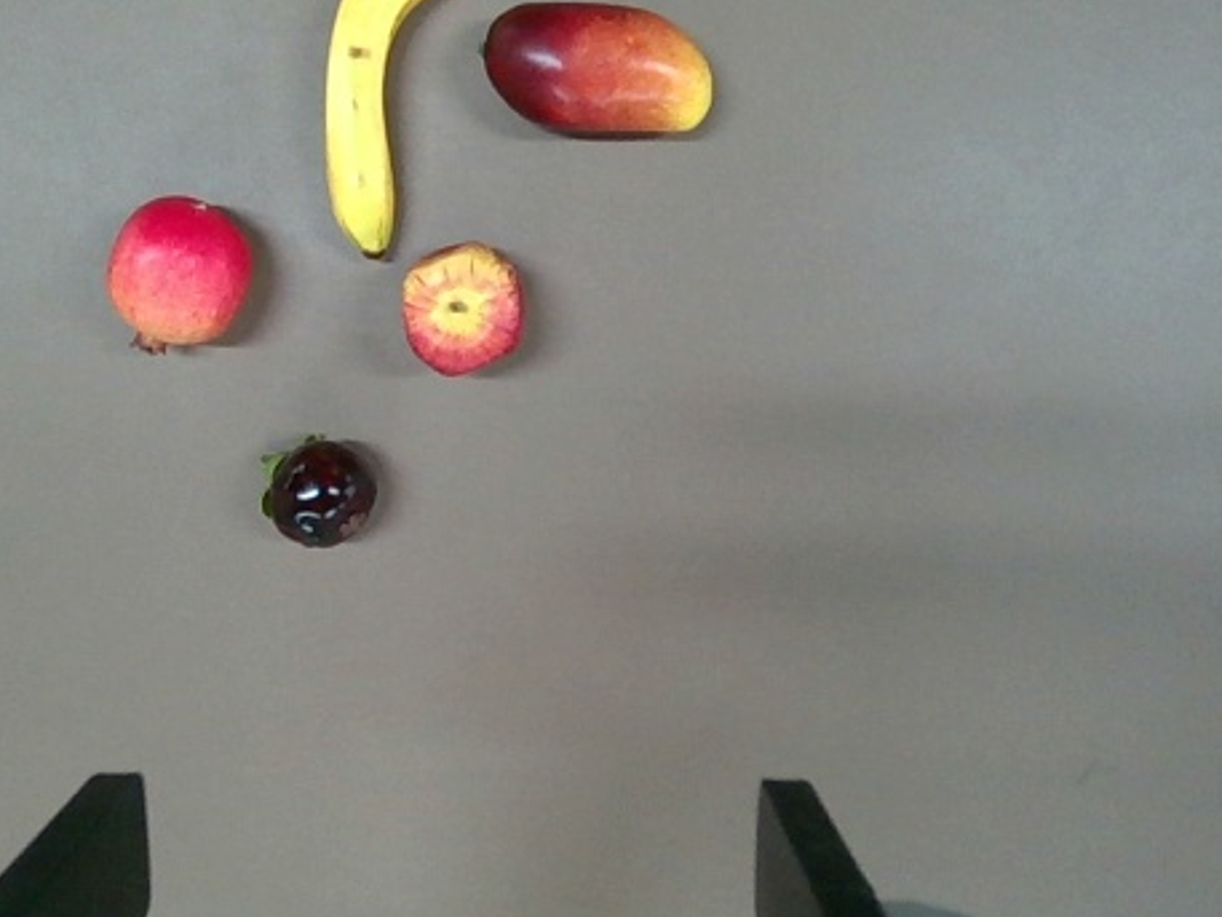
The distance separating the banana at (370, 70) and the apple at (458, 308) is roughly 13.6 centimeters.
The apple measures 6.3 centimeters across.
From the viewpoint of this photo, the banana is 54.8 centimeters away.
